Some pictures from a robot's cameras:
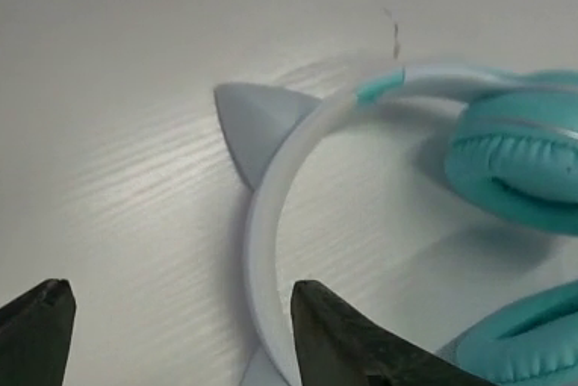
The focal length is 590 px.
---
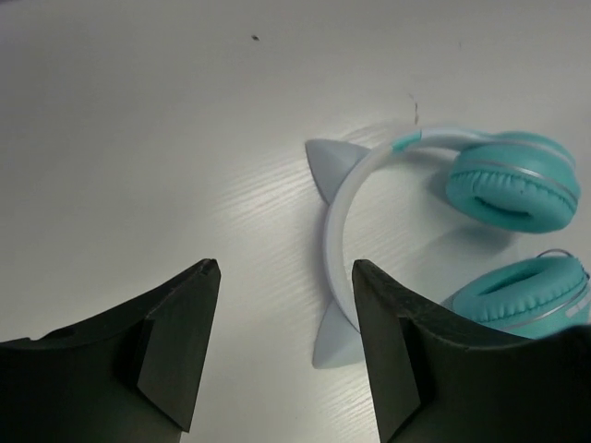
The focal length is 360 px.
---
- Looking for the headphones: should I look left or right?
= right
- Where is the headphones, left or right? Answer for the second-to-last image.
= right
